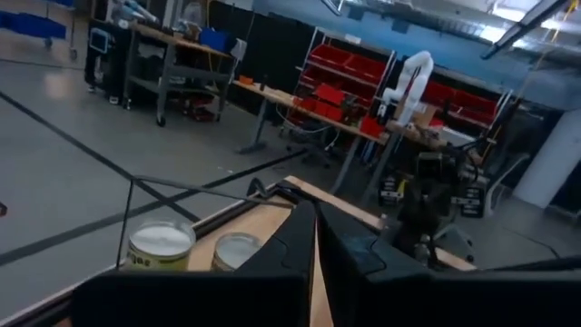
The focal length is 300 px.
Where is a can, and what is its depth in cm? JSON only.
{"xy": [162, 241], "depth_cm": 30.9}
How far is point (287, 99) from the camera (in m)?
3.53
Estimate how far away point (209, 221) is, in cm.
58.8
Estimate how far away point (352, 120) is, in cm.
336.5
